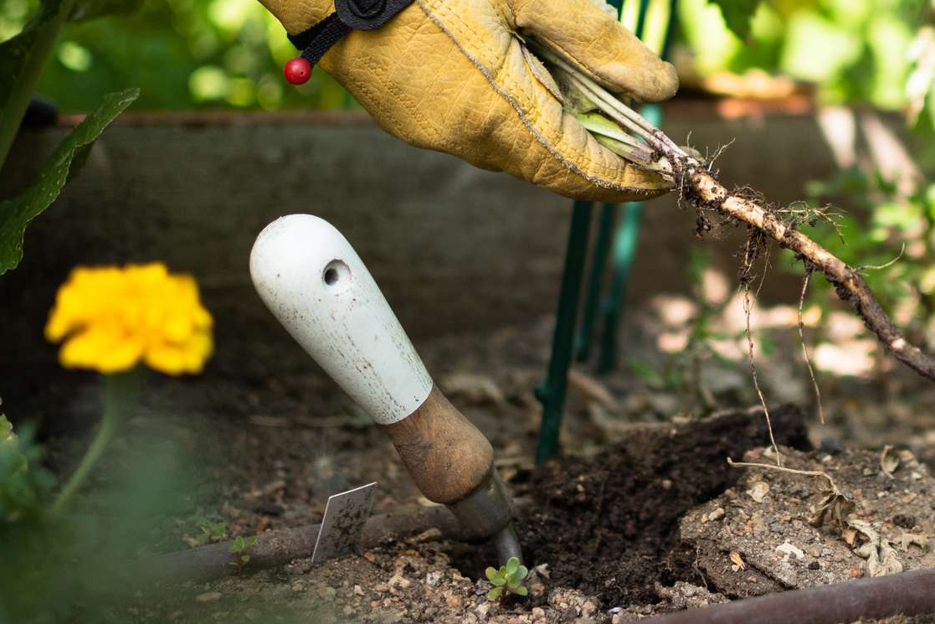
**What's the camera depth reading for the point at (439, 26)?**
Looks like 0.701 metres.

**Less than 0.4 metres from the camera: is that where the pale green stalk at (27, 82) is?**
Nope.

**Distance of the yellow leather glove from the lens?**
Close to 0.701 metres.

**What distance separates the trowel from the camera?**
It's about 0.693 metres away.

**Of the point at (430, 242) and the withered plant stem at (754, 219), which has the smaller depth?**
It looks like the withered plant stem at (754, 219) is nearer.

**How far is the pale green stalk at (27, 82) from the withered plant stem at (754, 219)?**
roughly 0.356 metres

